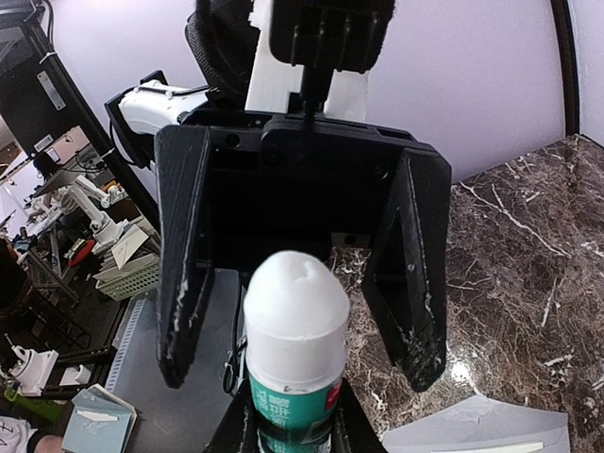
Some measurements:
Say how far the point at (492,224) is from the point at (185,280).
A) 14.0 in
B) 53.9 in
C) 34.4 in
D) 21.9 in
D)
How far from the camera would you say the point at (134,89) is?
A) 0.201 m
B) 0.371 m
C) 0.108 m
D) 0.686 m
B)
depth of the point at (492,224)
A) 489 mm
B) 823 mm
A)
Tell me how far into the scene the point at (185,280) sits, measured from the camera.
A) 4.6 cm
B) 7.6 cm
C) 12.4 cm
B)
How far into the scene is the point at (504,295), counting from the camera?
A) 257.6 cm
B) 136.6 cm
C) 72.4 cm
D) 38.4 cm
D)
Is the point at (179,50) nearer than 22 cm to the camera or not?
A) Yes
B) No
B)
